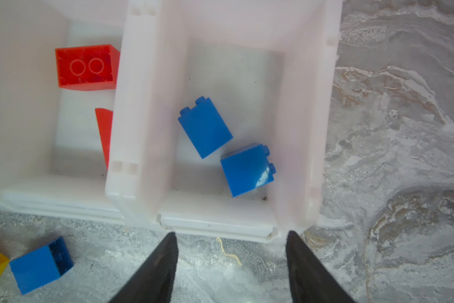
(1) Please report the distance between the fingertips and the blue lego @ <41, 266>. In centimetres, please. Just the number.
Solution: 20.0
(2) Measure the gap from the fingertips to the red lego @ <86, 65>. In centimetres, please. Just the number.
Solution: 18.2
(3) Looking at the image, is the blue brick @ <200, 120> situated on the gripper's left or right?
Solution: left
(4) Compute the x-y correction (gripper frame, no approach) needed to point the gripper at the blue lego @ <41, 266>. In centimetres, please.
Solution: left by 17.4, down by 8.9
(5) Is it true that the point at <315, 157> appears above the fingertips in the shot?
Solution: Yes
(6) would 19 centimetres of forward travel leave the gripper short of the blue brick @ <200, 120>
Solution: No
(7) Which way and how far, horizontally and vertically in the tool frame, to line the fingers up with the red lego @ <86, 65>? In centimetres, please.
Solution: left by 12.6, up by 6.8
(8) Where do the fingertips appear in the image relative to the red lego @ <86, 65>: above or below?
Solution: Below
